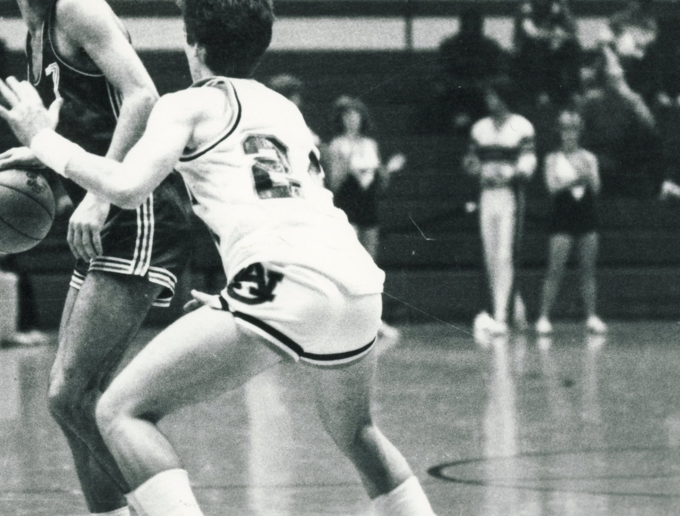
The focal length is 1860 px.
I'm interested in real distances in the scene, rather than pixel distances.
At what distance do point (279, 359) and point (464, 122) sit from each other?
1475cm

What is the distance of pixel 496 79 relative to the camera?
19166mm

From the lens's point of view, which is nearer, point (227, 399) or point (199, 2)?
point (199, 2)

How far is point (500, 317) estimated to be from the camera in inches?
628

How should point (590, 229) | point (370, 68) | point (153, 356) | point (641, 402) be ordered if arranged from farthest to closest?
1. point (370, 68)
2. point (590, 229)
3. point (641, 402)
4. point (153, 356)

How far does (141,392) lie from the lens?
4.55 metres

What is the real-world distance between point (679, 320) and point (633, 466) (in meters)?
9.43

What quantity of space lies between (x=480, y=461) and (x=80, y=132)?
11.6ft

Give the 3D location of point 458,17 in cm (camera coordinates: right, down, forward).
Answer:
(129, -261, 2024)

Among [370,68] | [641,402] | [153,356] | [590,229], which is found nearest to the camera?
[153,356]

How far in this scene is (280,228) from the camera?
464 cm

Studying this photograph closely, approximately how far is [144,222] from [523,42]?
14.6m

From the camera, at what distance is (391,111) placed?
1936cm

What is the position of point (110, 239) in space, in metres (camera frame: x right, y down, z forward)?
(-0.64, -0.05, 5.17)

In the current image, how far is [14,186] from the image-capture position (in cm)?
546

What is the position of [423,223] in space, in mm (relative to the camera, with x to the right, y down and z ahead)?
(811, -341, 18213)

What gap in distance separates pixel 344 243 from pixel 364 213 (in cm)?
1082

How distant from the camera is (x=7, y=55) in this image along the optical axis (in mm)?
18030

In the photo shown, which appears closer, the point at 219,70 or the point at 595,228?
the point at 219,70

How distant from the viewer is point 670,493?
7351mm

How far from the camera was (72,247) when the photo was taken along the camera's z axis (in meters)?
5.20

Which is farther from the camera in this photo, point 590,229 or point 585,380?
point 590,229

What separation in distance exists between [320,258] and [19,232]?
50.8 inches
